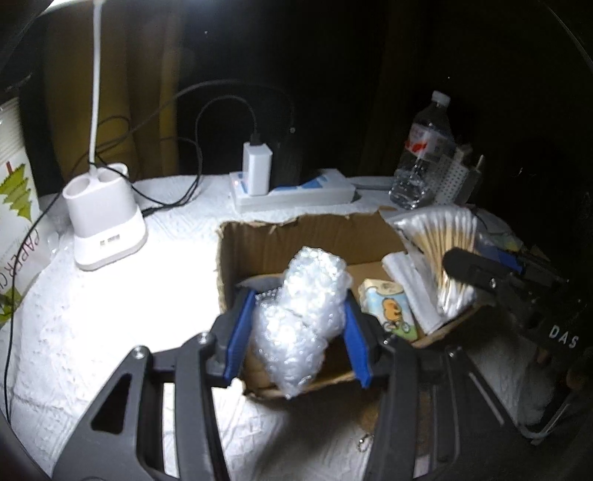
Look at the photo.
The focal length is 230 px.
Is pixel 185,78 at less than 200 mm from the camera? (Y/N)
N
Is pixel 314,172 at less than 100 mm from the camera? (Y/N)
N
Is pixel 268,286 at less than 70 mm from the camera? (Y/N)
N
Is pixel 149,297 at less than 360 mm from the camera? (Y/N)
Y
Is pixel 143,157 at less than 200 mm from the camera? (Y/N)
N
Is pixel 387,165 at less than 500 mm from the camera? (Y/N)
N
